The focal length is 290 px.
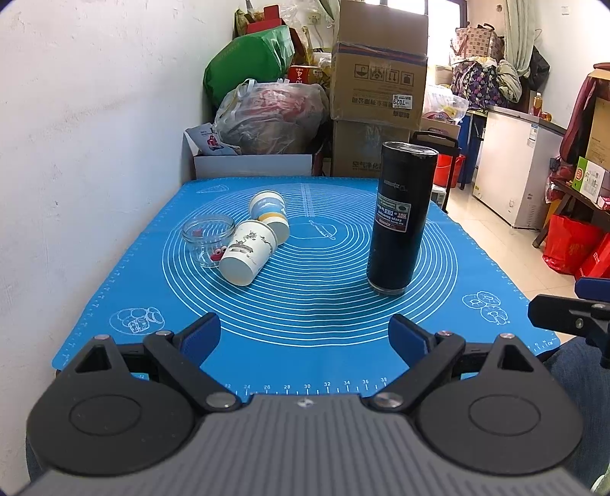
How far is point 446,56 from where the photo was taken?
2281 millimetres

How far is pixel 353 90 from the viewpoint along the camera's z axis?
690 millimetres

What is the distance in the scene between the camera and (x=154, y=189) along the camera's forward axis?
604 mm

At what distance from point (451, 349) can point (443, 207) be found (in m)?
1.04

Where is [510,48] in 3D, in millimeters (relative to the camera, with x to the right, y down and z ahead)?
(1694, -1664, 1433)

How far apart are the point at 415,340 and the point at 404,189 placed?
0.23 metres

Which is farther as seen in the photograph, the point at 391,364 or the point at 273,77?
the point at 273,77

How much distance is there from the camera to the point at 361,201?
26.93 inches

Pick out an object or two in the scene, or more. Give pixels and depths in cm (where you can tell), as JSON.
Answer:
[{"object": "white chest freezer", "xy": [511, 168], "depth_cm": 165.7}, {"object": "blue silicone baking mat", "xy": [313, 305], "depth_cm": 36.3}, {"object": "green bag", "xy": [248, 59], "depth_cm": 79.6}, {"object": "small clear glass jar", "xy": [207, 237]}, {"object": "white patterned cup", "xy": [248, 254], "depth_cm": 37.3}, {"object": "blue-and-yellow banded cup", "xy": [270, 214], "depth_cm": 47.2}]

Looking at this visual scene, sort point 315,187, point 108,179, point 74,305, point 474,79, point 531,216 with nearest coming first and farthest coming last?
point 74,305 < point 108,179 < point 315,187 < point 531,216 < point 474,79

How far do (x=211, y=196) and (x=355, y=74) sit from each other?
0.51 meters

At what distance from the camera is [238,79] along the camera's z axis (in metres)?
0.84

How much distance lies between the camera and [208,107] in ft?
3.12

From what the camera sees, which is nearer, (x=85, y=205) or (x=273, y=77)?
(x=85, y=205)

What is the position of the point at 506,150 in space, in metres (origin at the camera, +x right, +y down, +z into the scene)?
(1.529, -0.751, 1.690)

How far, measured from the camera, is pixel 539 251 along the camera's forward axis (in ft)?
4.71

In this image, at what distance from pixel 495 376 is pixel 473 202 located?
98.12 inches

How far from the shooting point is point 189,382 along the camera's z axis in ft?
0.21
